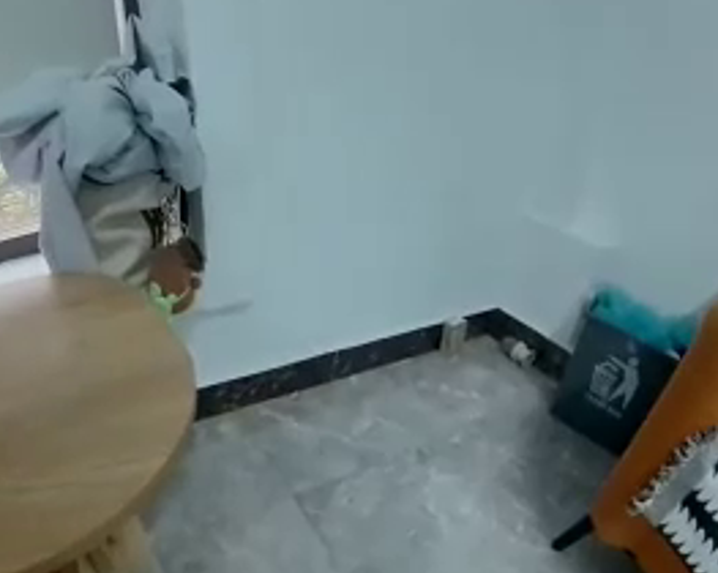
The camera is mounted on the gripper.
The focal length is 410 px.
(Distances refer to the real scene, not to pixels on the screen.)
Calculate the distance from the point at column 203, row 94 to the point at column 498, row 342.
114.1 cm.
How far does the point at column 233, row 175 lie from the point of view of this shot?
70.3 cm.
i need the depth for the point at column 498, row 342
141.5 cm.
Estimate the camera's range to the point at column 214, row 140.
65.6 cm.
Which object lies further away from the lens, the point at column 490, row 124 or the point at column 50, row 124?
The point at column 490, row 124.
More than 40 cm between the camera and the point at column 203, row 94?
Yes.
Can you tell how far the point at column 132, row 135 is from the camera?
48.9 cm.
